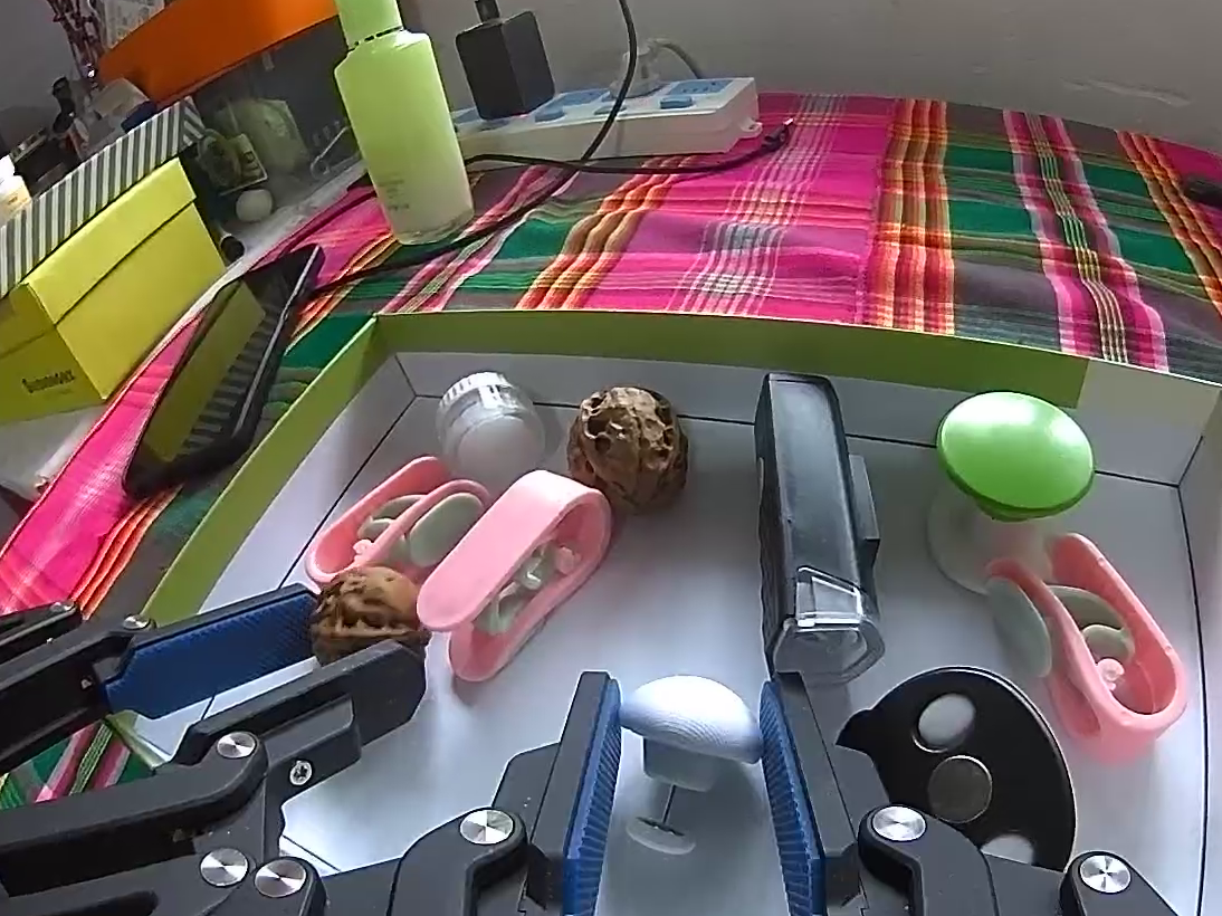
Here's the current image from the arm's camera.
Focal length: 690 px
To swap the places of the black disc at 957,743 and the walnut at 629,446, which way in the image must the walnut at 629,446 move, right or left? right
If image x increased to the left instead, would the x of the walnut at 629,446 minus the x of the black disc at 957,743 be negative or positive? positive
